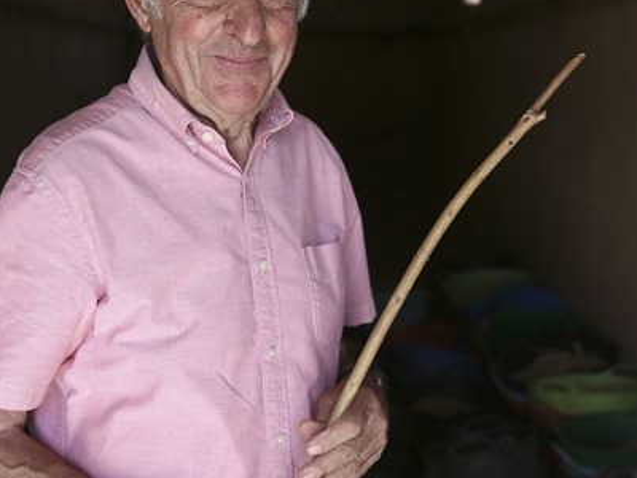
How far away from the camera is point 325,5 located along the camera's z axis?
454 inches

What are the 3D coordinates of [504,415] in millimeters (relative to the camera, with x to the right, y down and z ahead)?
(760, 723, 4390)

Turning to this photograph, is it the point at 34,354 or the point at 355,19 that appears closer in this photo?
the point at 34,354

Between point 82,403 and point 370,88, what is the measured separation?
10.4 meters

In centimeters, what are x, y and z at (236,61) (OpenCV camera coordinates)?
(-12, -25, 152)

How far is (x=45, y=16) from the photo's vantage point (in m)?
7.45

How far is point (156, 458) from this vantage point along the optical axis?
4.68ft

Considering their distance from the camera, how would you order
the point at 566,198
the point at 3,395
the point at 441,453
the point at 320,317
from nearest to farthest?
the point at 3,395 → the point at 320,317 → the point at 441,453 → the point at 566,198

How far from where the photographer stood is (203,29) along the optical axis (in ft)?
4.94

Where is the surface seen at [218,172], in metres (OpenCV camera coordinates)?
(-0.14, -0.10, 1.54)

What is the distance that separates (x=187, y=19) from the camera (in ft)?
4.95

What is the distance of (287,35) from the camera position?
1560 millimetres

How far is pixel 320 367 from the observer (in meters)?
1.62

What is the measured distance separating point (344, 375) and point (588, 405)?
2.74m

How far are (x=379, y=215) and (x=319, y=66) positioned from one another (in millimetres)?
1772

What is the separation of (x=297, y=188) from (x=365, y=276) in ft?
0.91

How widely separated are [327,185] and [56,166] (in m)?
0.53

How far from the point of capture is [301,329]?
156 cm

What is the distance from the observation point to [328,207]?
5.78ft

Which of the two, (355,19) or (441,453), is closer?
(441,453)

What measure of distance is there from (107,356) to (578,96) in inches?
177

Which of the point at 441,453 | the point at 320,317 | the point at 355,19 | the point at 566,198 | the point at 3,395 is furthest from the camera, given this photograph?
the point at 355,19

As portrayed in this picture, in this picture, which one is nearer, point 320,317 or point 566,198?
point 320,317
